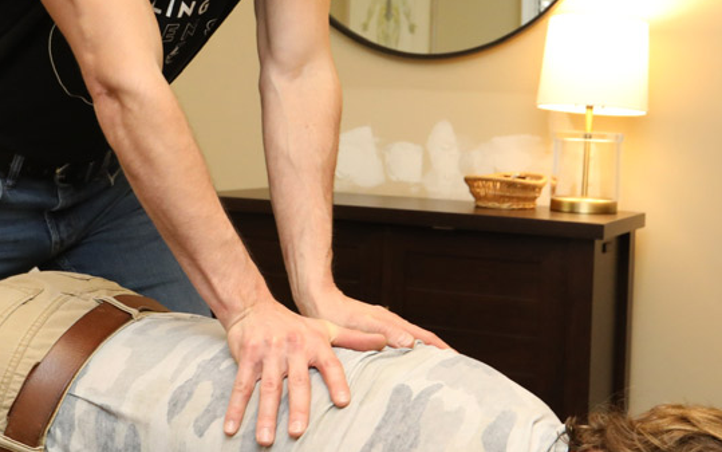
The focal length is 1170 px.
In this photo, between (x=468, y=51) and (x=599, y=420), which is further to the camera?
(x=468, y=51)

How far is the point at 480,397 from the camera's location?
1136 millimetres

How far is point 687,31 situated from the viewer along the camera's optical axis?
2707mm

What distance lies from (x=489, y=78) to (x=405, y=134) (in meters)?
0.25

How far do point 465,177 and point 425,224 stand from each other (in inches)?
11.5

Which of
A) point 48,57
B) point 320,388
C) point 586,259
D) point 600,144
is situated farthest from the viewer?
point 600,144

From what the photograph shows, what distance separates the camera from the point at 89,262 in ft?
5.38

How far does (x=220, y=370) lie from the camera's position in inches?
47.3

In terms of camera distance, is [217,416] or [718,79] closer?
[217,416]

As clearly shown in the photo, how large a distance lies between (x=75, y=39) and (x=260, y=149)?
5.88 feet

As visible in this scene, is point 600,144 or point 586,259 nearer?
point 586,259

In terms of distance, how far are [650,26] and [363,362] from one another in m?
1.78

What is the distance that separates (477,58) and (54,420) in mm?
1852

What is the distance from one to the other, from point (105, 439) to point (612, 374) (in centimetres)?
169

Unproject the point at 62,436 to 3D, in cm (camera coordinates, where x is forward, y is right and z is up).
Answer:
(124, -32, -22)

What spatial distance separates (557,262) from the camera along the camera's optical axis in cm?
235

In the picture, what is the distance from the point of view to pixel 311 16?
1594 mm

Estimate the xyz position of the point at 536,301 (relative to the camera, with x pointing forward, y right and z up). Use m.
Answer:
(2.36, 0.35, -0.15)

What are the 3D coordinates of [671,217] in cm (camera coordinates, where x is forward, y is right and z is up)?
(274, 71, 2)

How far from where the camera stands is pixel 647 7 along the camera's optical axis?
108 inches

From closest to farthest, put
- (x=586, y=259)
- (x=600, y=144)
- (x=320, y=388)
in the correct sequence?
(x=320, y=388) → (x=586, y=259) → (x=600, y=144)

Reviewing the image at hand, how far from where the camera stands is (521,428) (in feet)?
3.66

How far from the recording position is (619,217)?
2.49 meters
